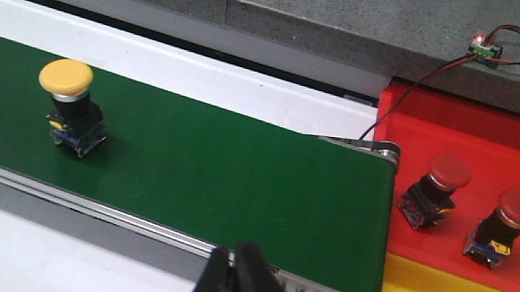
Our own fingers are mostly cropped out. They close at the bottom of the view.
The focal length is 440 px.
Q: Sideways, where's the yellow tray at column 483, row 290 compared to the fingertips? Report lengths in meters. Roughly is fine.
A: right: 0.21
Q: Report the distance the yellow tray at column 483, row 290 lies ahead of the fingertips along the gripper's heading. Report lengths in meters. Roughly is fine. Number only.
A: 0.22
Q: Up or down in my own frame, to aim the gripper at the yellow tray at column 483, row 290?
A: down
